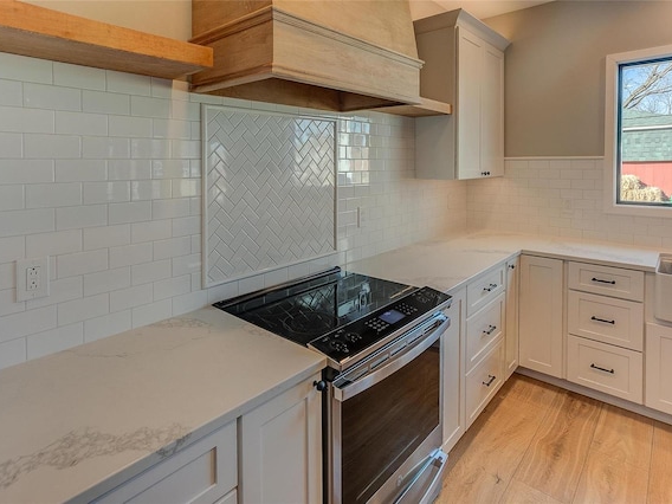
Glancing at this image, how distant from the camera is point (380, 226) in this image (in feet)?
8.49

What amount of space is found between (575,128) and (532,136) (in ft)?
0.88

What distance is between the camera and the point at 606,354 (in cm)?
252

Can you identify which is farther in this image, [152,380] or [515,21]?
[515,21]

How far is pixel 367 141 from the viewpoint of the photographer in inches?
94.6

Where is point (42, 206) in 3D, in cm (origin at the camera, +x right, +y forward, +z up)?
(-83, 121, 13)

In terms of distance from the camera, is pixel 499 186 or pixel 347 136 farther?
pixel 499 186

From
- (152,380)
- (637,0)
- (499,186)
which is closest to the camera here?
(152,380)

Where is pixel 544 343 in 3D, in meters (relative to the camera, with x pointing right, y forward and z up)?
(1.29, 2.73, -0.57)

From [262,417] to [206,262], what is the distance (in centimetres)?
72

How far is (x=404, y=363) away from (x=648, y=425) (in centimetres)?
180

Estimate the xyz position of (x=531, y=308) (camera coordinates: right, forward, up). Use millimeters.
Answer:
(1214, 2740, -349)

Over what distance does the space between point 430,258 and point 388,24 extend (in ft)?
4.08

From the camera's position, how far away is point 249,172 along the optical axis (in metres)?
1.75

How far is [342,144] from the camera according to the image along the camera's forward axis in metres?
2.23

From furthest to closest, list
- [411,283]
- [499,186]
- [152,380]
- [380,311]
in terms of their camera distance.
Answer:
1. [499,186]
2. [411,283]
3. [380,311]
4. [152,380]

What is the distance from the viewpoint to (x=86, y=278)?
4.34 ft

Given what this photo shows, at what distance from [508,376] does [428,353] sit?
4.09 ft

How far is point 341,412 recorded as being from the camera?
1299mm

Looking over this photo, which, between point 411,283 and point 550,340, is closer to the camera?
point 411,283

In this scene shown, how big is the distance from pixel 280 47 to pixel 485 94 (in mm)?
2076

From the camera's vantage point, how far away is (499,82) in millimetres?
3115

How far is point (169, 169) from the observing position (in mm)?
1492
